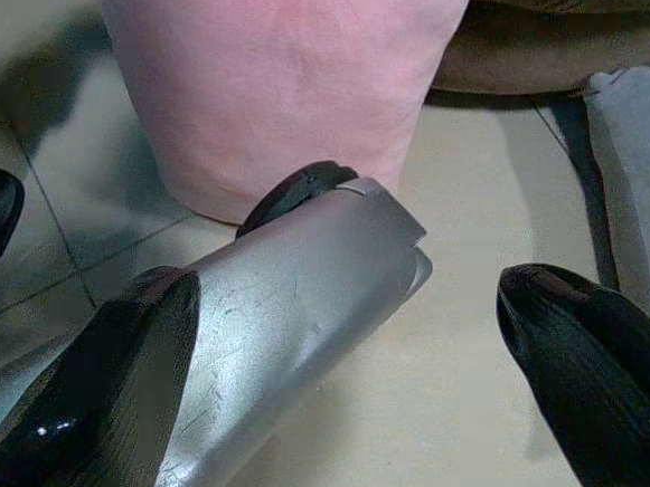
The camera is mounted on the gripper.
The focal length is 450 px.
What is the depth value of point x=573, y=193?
601 mm.
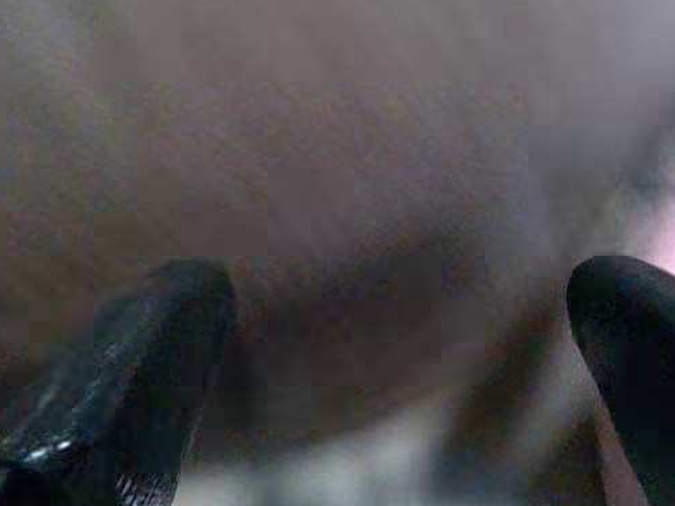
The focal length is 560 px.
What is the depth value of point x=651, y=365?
77 mm.
